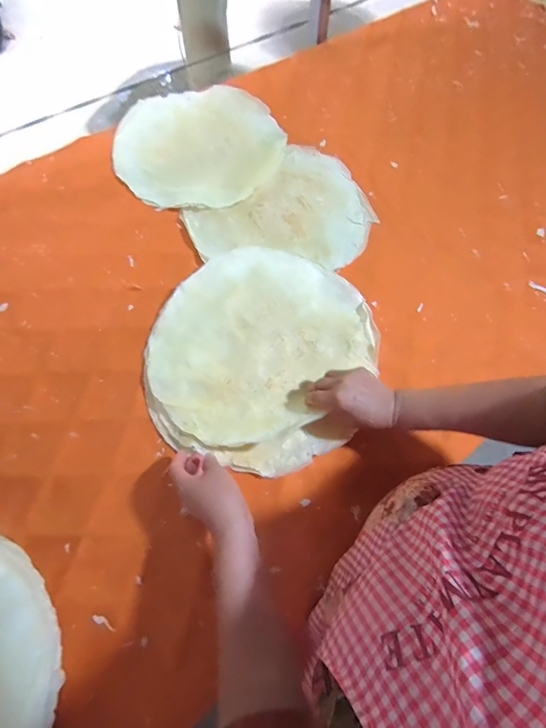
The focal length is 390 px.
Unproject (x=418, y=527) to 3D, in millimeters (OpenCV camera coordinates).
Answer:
(118, 132, 314)

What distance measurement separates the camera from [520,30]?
115.7 centimetres

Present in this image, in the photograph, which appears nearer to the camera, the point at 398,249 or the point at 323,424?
the point at 323,424

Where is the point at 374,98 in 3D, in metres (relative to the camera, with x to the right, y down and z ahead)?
(0.262, -0.688, 1.001)

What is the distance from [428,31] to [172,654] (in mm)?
1609

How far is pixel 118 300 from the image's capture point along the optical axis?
689 mm

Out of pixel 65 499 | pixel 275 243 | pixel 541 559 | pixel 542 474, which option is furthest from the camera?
pixel 275 243

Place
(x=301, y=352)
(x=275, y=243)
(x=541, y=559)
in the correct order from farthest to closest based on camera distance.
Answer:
(x=275, y=243) → (x=301, y=352) → (x=541, y=559)

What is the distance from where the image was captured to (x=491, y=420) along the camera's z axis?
0.437 metres

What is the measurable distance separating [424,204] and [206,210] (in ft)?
1.508

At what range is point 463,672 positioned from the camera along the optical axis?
19.3cm

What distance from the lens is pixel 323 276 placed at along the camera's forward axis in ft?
2.270

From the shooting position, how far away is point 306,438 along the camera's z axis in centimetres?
58.3

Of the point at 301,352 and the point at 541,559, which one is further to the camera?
the point at 301,352

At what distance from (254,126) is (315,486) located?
784 millimetres

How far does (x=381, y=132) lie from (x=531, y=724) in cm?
104.2

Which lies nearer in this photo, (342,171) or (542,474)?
(542,474)

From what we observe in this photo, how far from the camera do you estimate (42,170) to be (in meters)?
0.815

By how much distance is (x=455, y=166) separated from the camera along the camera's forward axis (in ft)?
2.934

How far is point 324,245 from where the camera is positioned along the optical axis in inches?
29.44

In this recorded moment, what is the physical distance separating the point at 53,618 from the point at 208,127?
0.940m

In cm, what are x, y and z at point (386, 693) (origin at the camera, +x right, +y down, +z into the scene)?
(6.7, 19.4, 22.7)

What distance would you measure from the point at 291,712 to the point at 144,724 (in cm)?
24.0
